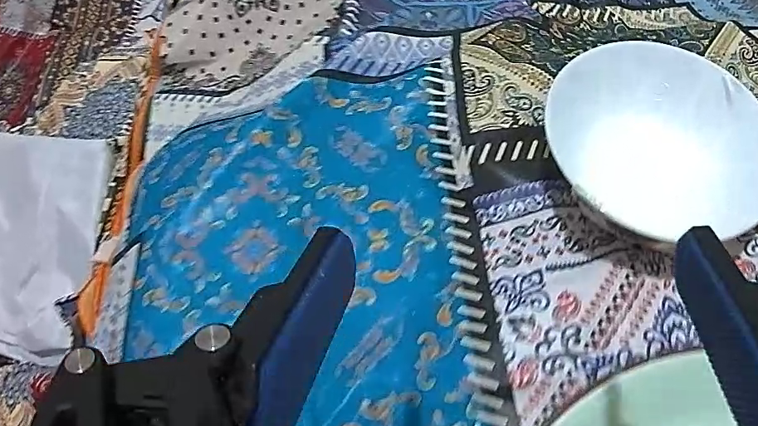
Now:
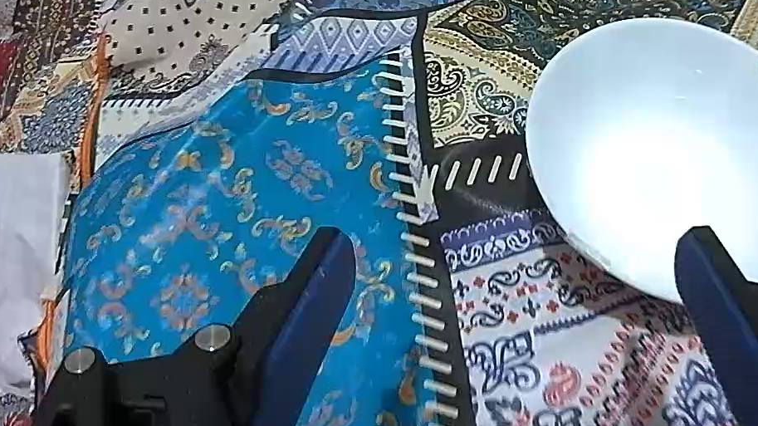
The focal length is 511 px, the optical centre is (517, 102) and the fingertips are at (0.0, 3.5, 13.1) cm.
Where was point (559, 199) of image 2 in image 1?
[575, 173]
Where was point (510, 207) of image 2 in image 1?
[527, 178]
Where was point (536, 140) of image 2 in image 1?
[553, 129]
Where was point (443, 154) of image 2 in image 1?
[477, 138]
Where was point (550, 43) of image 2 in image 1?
[560, 59]
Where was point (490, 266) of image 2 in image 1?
[512, 221]
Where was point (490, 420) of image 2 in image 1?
[511, 334]
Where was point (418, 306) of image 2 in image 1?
[454, 252]
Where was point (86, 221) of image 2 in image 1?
[159, 186]
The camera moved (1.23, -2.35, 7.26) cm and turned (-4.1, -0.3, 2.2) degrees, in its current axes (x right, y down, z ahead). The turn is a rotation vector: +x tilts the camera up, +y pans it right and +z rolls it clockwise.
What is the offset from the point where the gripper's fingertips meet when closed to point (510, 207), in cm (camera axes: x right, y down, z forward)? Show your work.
Same point in image 1: (527, 178)
Lens distortion: small
Without the rotation = (527, 178) rotated by (4.1, 0.3, -2.2) degrees = (532, 140)
Shift in y = 140 - 207 = -67 px
Pixels from centre = 140 - 102 = 38 px
Depth = (focal length · move down - pixels from centre · move ahead) / shift = (511 · (-2.35) - 38 · 7.26) / (-67) = (-1200.85 - 275.88) / (-67) = -1476.73 / (-67) = 22.0 cm
Right of the camera = (x - centre x) · depth / focal length = (510 - 517) · 22.0 / 511 = -0.3 cm
Down from the camera = (y - centre y) · depth / focal length = (207 - 102) · 22.0 / 511 = 4.5 cm
Offset = (right, down, depth) - fingertips = (-0.3, 4.5, 22.0) - (0.0, 3.5, 13.1) = (-0.3, 1.0, 8.9) cm
Would closing now pinch that exact spot? no
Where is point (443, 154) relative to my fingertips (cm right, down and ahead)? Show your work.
Same point in image 1: (477, 138)
Lens distortion: small
Without the rotation = (477, 138) rotated by (4.1, 0.3, -2.2) degrees = (480, 103)
Shift in y = 103 - 154 = -51 px
Pixels from centre = 103 - 102 = 1 px
Depth = (focal length · move down - pixels from centre · move ahead) / shift = (511 · (-2.35) - 1 · 7.26) / (-51) = (-1200.85 - 7.26) / (-51) = -1208.11 / (-51) = 23.7 cm
Right of the camera = (x - centre x) · depth / focal length = (443 - 517) · 23.7 / 511 = -3.4 cm
Down from the camera = (y - centre y) · depth / focal length = (154 - 102) · 23.7 / 511 = 2.4 cm
Offset = (right, down, depth) - fingertips = (-3.4, 2.4, 23.7) - (0.0, 3.5, 13.1) = (-3.4, -1.1, 10.6) cm
Would closing now pinch that exact spot? no
